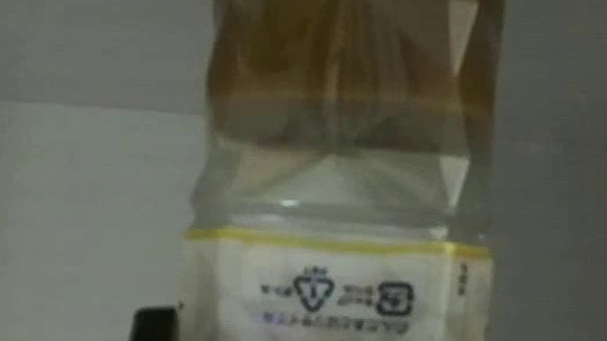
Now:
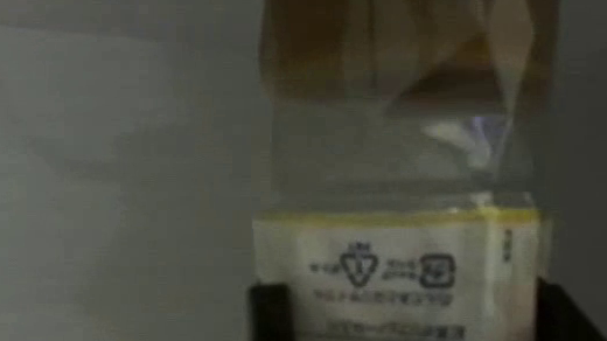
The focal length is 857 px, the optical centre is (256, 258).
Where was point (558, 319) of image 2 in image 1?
on the gripper
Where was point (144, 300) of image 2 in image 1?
out of view
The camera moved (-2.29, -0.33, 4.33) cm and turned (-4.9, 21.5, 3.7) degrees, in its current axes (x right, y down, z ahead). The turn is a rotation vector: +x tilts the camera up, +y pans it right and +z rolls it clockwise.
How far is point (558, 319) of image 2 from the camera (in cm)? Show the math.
Same point in image 1: it moves with the camera, so can't triangulate
Depth by eye: about 15.1 cm
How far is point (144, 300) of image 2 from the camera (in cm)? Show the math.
Same point in image 1: out of view, so can't triangulate
Depth by eye: about 38.5 cm
